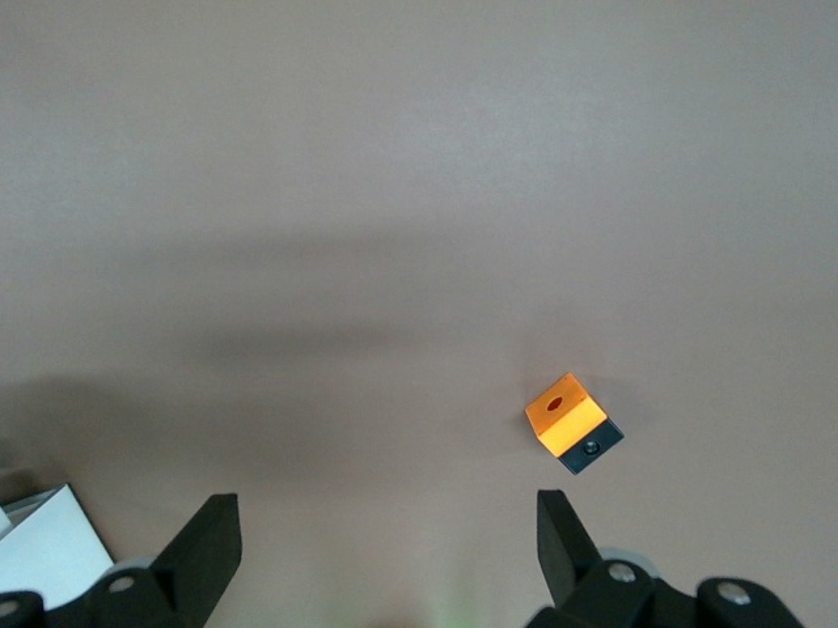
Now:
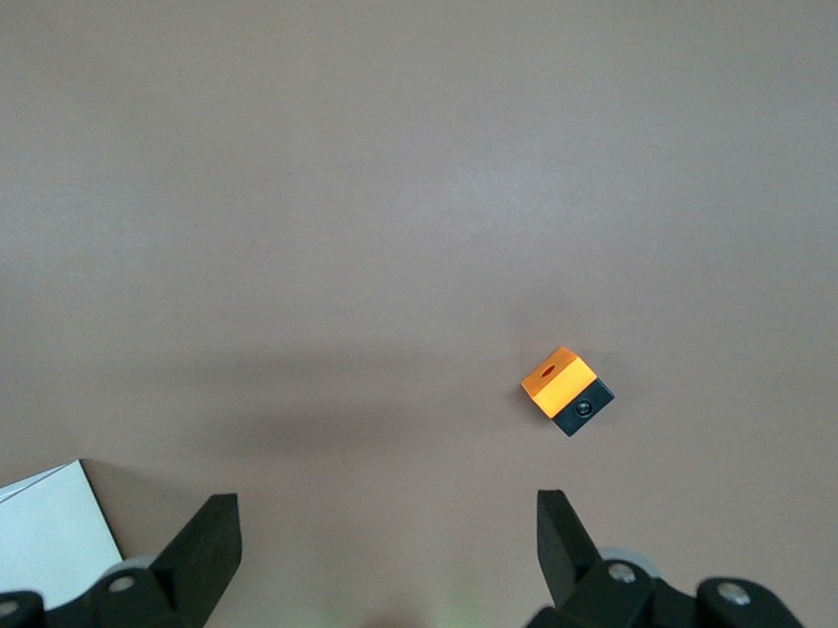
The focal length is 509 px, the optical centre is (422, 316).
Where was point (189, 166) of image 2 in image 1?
[158, 178]
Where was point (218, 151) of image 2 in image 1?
[190, 160]
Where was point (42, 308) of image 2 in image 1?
[10, 331]
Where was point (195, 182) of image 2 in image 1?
[167, 196]
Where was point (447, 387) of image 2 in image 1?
[447, 413]
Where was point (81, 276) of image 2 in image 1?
[49, 298]
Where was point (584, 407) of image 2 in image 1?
[592, 446]
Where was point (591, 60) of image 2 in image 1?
[619, 56]
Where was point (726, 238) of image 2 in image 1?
[753, 260]
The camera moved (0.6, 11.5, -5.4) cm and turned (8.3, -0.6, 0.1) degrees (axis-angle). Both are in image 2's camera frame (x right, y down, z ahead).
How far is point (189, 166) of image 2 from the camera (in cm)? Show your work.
Same point in image 1: (158, 178)
Lens distortion: small
Without the rotation = (158, 178) rotated by (-8.3, 0.6, -0.1) degrees = (172, 256)
Disparity in y = 256 - 166 = 90 px
Pixels from centre = 256 - 316 = -60 px
Depth = (focal length × move down - pixels from centre × move ahead) / disparity = (509 × 11.5 - (-60) × (-5.4)) / 90 = (5853.5 - 324) / 90 = 5529.5 / 90 = 61.4 cm
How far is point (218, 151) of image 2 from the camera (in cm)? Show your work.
Same point in image 1: (190, 160)
Lens distortion: small
Without the rotation = (190, 160) rotated by (-8.3, 0.6, -0.1) degrees = (204, 239)
Disparity in y = 239 - 151 = 88 px
Pixels from centre = 239 - 316 = -77 px
Depth = (focal length × move down - pixels from centre × move ahead) / disparity = (509 × 11.5 - (-77) × (-5.4)) / 88 = (5853.5 - 415.8) / 88 = 5437.7 / 88 = 61.8 cm
